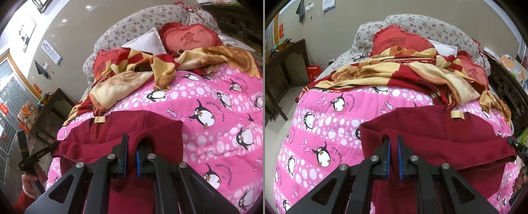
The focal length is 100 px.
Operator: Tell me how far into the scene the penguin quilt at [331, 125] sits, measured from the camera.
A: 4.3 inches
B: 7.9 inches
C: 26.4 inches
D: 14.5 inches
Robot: B
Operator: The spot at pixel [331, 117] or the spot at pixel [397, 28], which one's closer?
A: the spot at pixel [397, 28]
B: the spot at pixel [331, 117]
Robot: B
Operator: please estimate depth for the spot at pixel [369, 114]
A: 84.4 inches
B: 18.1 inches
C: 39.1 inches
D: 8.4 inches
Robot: D
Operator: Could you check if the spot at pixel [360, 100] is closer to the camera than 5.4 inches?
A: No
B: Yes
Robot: A
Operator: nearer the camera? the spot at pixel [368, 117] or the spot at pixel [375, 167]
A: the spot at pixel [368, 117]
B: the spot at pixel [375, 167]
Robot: B
